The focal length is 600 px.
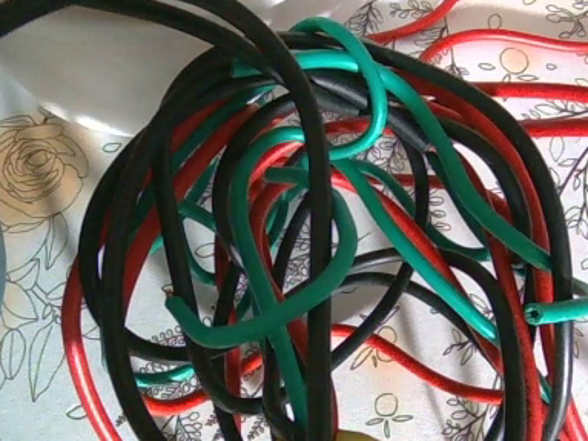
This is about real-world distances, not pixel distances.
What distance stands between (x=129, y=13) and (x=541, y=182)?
0.255 ft

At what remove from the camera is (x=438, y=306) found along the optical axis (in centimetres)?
14.9

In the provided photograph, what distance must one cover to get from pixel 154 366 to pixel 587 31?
16.2cm

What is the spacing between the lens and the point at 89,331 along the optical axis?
0.14 metres

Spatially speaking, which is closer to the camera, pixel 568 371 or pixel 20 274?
pixel 568 371

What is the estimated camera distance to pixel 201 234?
15.0 cm

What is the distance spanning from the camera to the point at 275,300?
0.292ft

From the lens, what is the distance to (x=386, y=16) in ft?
0.59

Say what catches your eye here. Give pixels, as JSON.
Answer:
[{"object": "cables", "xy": [432, 189]}]

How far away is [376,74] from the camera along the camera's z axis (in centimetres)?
10.7

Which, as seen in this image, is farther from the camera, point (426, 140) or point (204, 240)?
point (204, 240)

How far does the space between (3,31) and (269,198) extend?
0.167 ft

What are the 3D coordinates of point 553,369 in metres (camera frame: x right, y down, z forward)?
(0.048, 0.028, 0.108)

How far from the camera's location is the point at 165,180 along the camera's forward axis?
0.332 ft

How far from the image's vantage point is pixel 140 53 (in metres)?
0.12

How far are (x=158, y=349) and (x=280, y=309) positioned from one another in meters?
0.04

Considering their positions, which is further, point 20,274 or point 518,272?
point 20,274

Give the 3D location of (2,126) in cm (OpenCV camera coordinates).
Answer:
(-7.4, -2.4, 15.4)
